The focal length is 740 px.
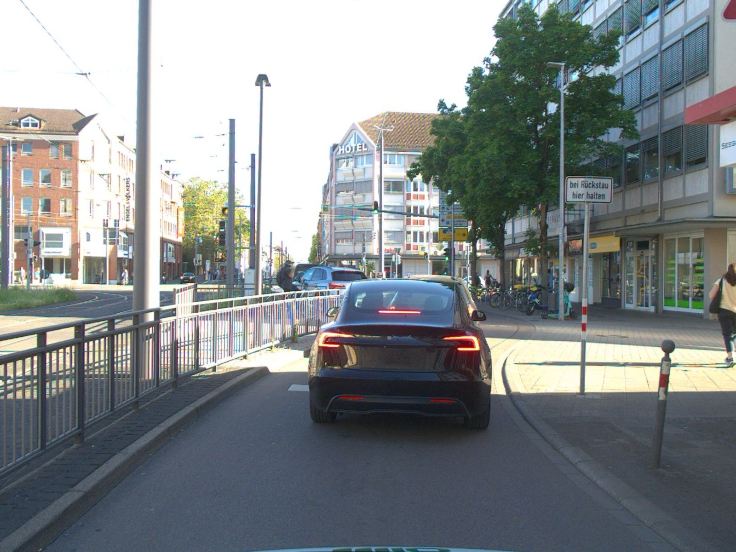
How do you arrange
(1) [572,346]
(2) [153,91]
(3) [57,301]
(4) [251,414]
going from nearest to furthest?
(4) [251,414] → (2) [153,91] → (1) [572,346] → (3) [57,301]

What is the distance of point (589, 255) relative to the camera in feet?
127

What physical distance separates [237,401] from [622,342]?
36.3ft

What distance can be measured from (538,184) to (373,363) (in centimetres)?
2414

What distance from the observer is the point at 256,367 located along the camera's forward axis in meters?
10.8

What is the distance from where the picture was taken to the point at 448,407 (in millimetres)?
6826

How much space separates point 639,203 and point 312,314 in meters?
21.2

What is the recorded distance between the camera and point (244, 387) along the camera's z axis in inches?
382

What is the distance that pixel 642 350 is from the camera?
1531cm

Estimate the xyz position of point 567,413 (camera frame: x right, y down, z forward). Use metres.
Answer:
(2.19, 1.44, 8.21)

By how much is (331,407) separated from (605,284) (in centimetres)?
3184

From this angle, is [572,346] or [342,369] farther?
[572,346]

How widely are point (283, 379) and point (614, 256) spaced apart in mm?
29611

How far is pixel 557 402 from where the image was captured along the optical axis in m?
8.91

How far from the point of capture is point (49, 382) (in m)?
5.29

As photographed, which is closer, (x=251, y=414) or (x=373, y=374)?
(x=373, y=374)

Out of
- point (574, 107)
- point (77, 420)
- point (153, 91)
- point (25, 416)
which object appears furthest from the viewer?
point (574, 107)

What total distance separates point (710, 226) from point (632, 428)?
822 inches

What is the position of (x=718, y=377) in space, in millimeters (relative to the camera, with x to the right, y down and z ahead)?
(5132, 1423, 10995)

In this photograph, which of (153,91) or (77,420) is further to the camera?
(153,91)

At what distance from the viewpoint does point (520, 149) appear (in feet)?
97.5

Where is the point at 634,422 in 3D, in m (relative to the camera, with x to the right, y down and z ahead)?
(2.71, 1.42, 7.61)

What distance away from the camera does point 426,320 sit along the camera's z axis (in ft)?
22.6
